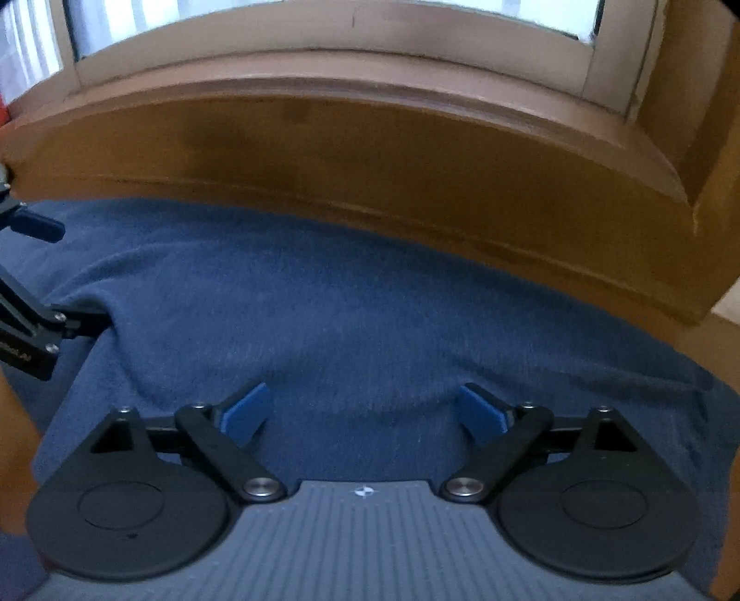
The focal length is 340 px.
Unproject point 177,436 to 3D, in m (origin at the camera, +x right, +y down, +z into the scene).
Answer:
(-0.052, 0.035, 0.080)

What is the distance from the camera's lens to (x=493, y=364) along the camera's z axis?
0.496 ft

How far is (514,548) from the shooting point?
0.040 meters

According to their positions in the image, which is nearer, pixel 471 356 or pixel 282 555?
pixel 282 555

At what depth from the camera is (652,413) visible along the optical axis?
0.132 m

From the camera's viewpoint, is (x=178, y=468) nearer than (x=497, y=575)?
No

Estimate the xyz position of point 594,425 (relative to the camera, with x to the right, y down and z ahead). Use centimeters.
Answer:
(6.1, 3.1, 7.3)

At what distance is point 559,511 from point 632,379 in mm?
143

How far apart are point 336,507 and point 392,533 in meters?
0.011

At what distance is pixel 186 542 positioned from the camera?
0.039 meters

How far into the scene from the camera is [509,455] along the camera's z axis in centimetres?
6.7

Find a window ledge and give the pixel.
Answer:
(352, 93)

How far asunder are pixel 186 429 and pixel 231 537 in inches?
1.63

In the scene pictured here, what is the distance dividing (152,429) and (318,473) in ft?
0.219

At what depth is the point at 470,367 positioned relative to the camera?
15.2 centimetres

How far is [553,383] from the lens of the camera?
145mm

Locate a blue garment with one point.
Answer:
(370,301)

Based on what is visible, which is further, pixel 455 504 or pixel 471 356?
pixel 471 356

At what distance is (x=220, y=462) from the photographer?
0.064 metres
